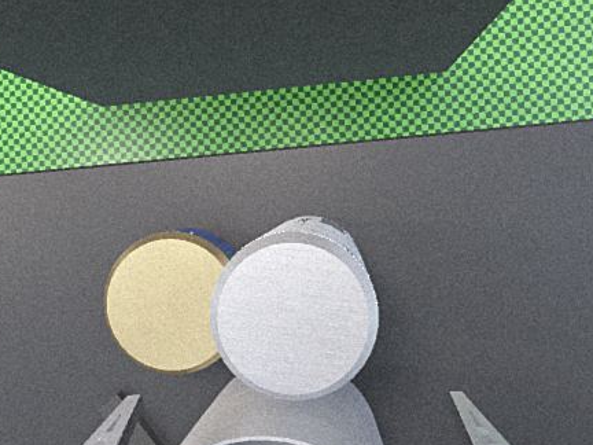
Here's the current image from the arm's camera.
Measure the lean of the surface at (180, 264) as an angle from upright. roughly 90°
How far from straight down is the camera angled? roughly 6°
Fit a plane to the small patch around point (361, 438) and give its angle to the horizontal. roughly 87°
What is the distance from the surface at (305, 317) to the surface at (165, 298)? roughly 124 millimetres
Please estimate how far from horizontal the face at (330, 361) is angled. roughly 0°
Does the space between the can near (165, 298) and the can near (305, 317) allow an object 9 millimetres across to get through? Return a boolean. false
